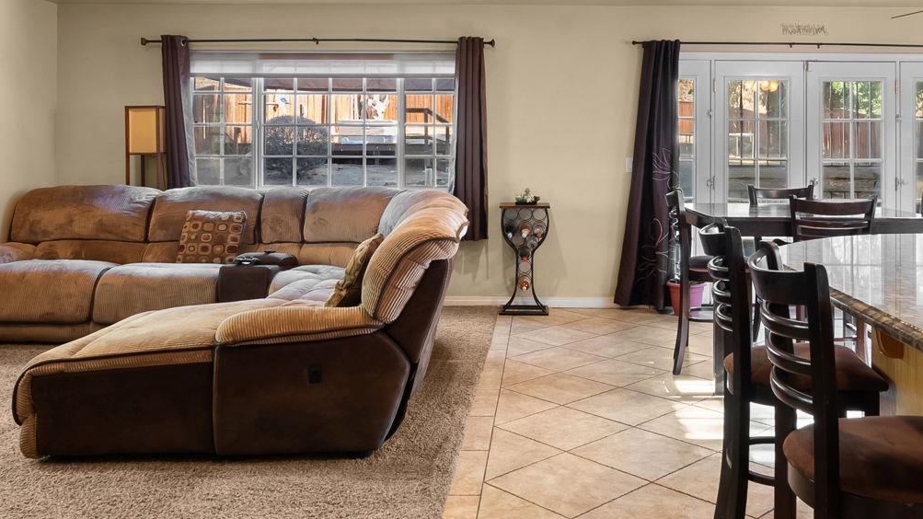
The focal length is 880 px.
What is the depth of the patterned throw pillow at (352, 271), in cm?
357.6
